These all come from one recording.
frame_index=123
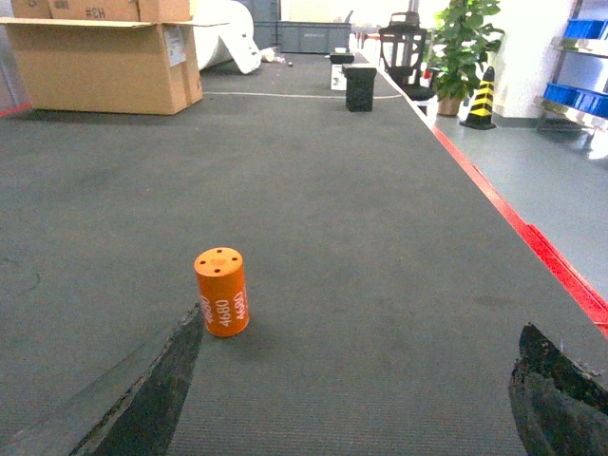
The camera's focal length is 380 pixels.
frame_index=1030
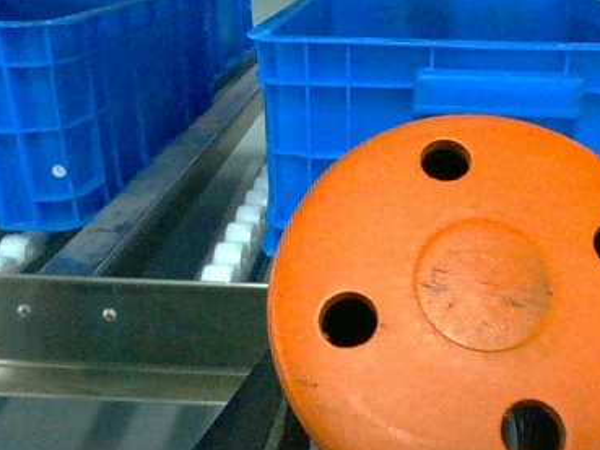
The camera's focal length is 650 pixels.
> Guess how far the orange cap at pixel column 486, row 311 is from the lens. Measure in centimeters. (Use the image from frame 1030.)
Around 6.3 cm.
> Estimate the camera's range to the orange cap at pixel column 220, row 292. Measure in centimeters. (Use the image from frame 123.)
Around 35.1 cm.
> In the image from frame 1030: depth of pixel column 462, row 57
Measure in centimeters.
Around 38.1 cm.
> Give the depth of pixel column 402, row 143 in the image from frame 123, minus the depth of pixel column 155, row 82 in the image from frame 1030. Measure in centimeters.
30.9 cm.
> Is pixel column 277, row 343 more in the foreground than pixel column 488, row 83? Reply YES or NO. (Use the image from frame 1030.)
YES.
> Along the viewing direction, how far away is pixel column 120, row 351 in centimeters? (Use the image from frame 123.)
Around 36.4 cm.
